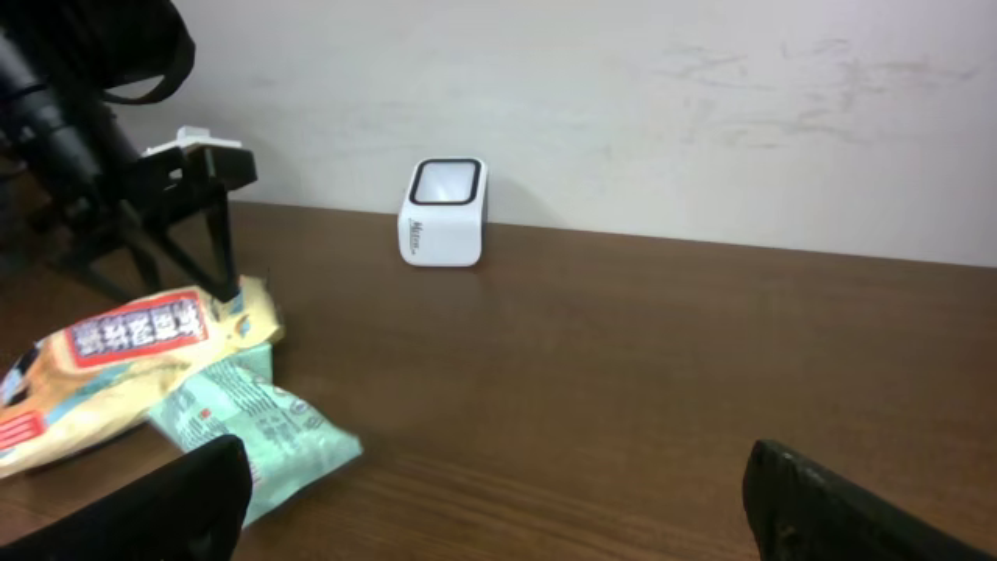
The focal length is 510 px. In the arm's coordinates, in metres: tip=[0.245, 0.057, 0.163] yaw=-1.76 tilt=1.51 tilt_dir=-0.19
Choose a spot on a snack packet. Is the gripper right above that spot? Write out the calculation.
Snack packet: pixel (81, 388)
Going straight down, the gripper lands: below the image
Gap right in the image ≈ -0.278 m
Gap up in the image ≈ 0.189 m
Image right, in the arm's axes = (cos(yaw), sin(yaw)) = (cos(-1.76), sin(-1.76)) = (-0.188, -0.982)
Image up, in the arm's axes = (-sin(yaw), cos(yaw)) = (0.982, -0.188)
Move = gap right * image right + gap up * image up = -0.278 * (-0.188, -0.982) + 0.189 * (0.982, -0.188) = (0.238, 0.237) m
New position = tip + move = (0.245, 0.057) + (0.238, 0.237) = (0.483, 0.294) m
Distance to move = sqrt(0.238^2 + 0.237^2) = 0.336 m
Lined up (within 0.02 m)? 0.336 >= 0.02, so no
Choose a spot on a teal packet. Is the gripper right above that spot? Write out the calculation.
Teal packet: pixel (229, 402)
Going straight down, the gripper lands: below the image
Gap right in the image ≈ -0.165 m
Gap up in the image ≈ 0.166 m
Image right, in the arm's axes = (cos(yaw), sin(yaw)) = (cos(-1.76), sin(-1.76)) = (-0.188, -0.982)
Image up, in the arm's axes = (-sin(yaw), cos(yaw)) = (0.982, -0.188)
Move = gap right * image right + gap up * image up = -0.165 * (-0.188, -0.982) + 0.166 * (0.982, -0.188) = (0.194, 0.131) m
New position = tip + move = (0.245, 0.057) + (0.194, 0.131) = (0.439, 0.188) m
Distance to move = sqrt(0.194^2 + 0.131^2) = 0.234 m
Lined up (within 0.02 m)? 0.234 >= 0.02, so no
